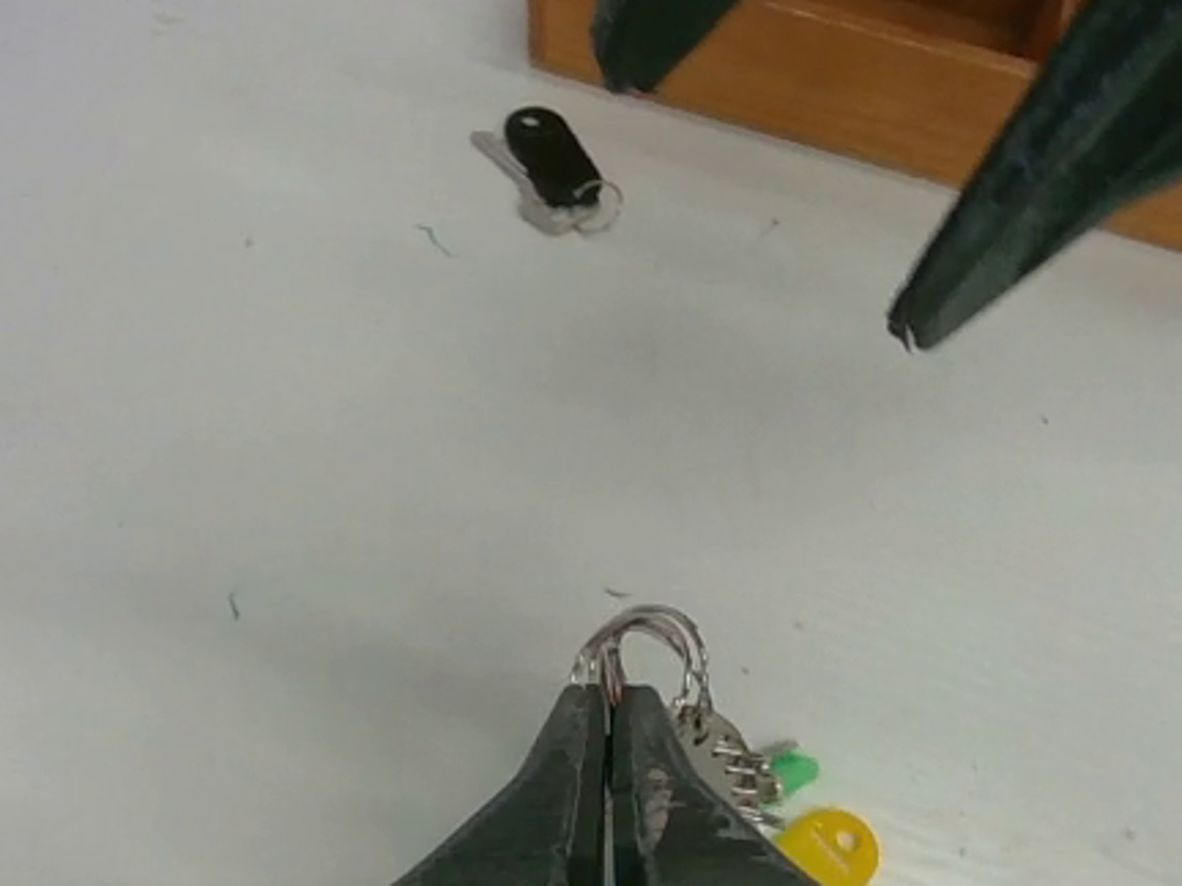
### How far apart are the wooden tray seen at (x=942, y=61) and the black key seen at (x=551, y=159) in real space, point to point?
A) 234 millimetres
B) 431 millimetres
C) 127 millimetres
C

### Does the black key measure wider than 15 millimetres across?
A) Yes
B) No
A

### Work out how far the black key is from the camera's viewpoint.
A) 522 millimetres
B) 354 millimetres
B

